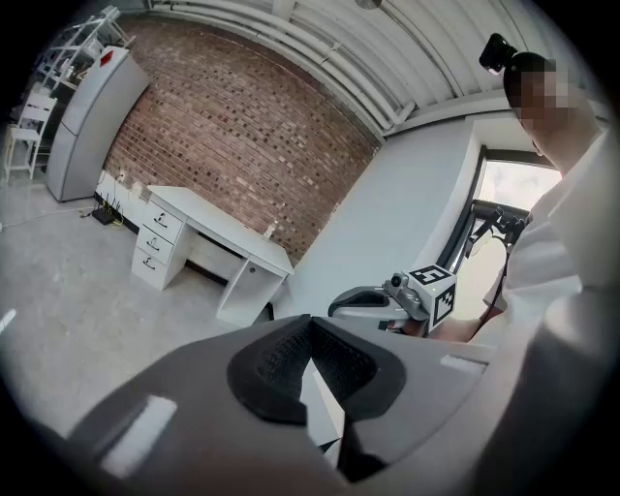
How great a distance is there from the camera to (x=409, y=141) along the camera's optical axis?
3.912 ft

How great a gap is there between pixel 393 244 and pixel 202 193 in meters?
1.72

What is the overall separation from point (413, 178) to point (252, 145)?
1.48 m

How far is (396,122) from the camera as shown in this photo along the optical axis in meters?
1.08

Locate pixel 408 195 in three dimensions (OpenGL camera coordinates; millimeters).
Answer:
(738, 384, -952)

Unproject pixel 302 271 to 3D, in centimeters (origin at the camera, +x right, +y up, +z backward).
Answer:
(-8.4, -28.4, -159.4)

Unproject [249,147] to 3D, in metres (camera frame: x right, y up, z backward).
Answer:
(-0.592, 0.958, -1.210)

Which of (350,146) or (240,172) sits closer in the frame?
(240,172)

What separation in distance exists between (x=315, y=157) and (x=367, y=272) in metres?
1.27

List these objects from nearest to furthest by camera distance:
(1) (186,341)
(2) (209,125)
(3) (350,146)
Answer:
(1) (186,341)
(2) (209,125)
(3) (350,146)

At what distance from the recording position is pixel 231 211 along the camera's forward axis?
135.8 centimetres

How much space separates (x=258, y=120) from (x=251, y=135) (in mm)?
171

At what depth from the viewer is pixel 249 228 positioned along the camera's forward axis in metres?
1.46

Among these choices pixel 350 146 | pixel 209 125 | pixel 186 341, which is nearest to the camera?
pixel 186 341

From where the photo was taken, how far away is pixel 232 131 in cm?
110.3

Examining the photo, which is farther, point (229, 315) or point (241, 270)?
point (229, 315)

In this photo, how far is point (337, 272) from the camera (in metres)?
1.17

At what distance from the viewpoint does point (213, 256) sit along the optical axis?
1.37m

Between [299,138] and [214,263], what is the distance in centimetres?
160.3

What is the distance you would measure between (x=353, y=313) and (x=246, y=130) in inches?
66.80

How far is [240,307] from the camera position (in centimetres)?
124.1

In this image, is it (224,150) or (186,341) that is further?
(224,150)

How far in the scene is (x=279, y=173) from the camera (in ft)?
4.53
